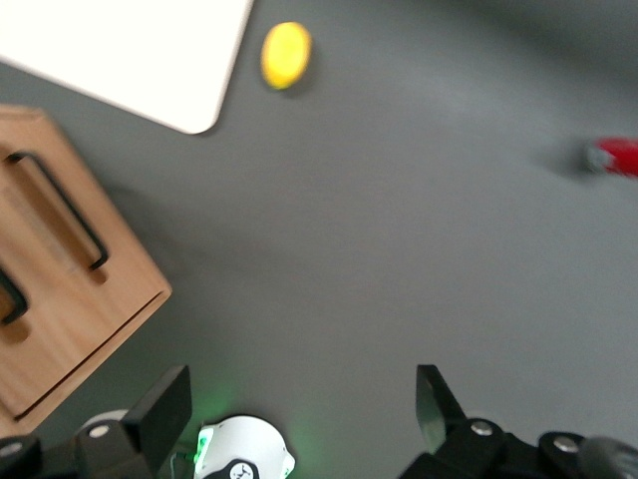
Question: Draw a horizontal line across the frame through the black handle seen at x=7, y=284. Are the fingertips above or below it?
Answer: Below.

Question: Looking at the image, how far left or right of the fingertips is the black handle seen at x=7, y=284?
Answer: Left 29.0 centimeters.

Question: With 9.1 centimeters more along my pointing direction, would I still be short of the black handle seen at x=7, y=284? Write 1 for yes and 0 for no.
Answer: 1

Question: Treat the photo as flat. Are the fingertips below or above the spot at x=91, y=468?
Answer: Above.

